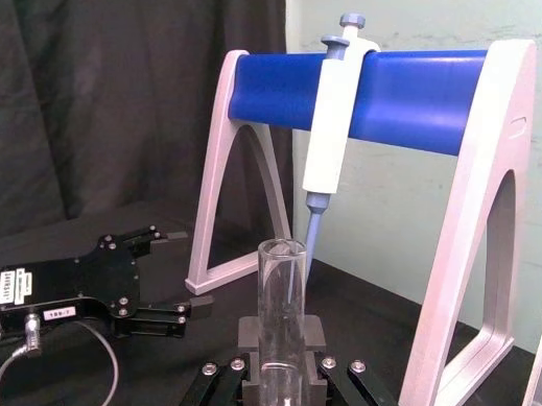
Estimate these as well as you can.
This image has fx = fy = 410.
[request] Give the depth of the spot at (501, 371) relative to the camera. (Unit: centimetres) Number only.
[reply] 38.0
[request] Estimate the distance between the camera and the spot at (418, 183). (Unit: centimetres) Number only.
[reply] 77.9
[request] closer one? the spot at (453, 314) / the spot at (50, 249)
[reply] spot at (453, 314)
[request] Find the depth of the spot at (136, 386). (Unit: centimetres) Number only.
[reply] 36.0
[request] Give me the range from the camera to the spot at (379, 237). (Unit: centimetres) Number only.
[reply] 87.5
